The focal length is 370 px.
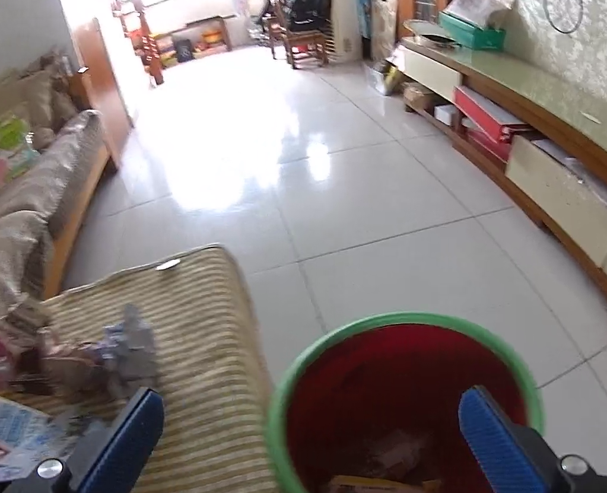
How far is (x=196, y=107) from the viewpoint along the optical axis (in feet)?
7.606

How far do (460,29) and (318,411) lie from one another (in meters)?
1.717

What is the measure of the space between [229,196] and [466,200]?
33.90 inches

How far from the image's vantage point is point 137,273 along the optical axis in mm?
428

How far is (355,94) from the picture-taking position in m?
2.075

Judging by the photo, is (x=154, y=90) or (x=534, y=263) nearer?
(x=534, y=263)

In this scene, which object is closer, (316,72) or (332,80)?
(332,80)

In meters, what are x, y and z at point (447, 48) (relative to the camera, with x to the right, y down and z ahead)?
(0.615, -0.890, 1.350)

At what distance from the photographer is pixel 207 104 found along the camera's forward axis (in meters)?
2.309

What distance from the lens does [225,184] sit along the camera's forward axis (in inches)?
56.68

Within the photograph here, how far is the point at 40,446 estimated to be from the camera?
0.205m

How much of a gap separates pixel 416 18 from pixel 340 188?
4.779 feet

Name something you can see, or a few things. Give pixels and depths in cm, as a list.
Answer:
- striped cushion [203, 484]: 23.2 cm

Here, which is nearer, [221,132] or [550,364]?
[550,364]

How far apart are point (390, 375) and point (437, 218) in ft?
2.771

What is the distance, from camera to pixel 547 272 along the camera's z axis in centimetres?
89.9

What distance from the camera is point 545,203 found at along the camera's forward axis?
0.954 metres

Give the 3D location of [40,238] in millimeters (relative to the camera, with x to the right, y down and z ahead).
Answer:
(-723, -43, 818)
